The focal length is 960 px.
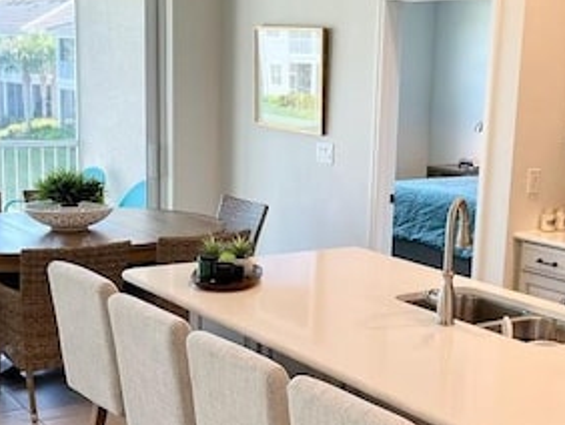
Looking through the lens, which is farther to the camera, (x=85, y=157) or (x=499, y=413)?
(x=85, y=157)

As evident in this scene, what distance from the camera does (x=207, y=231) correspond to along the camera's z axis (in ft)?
16.5

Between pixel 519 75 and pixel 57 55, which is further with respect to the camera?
pixel 57 55

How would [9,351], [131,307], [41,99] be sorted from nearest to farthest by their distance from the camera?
1. [131,307]
2. [9,351]
3. [41,99]

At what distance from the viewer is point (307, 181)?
606 centimetres

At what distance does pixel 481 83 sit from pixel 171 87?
3.40 meters

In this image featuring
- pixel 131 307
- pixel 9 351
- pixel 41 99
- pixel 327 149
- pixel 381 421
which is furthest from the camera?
pixel 41 99

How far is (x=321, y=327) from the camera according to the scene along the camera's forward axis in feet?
9.14

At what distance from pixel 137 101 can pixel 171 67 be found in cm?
44

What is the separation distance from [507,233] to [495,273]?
0.21 m

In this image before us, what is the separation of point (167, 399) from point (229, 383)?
0.46 m

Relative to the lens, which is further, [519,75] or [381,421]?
[519,75]

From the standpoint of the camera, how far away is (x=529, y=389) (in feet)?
7.40

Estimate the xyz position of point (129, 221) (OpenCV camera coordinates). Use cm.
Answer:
(-82, 5, 526)

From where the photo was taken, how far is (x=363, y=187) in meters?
5.55

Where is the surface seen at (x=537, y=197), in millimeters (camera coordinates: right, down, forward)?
(1270, -76, 4682)

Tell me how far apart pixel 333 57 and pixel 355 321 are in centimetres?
315

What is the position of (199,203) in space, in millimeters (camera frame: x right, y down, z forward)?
(-584, -59, 6913)

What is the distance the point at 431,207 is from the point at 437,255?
351 mm

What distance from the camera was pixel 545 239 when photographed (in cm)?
454

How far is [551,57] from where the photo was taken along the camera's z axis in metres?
4.58

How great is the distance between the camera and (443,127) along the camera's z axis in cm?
931

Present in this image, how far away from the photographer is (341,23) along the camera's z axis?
568 cm
